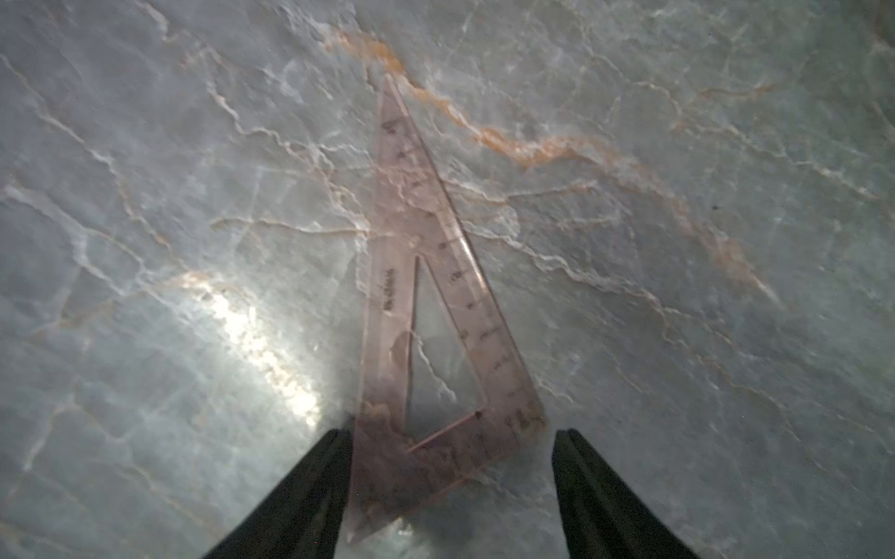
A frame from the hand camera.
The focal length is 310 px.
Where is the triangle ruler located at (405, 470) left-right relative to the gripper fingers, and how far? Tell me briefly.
Something like 1.4 cm to the left.
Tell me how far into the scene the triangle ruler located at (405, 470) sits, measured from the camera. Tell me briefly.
Roughly 9.9 cm.
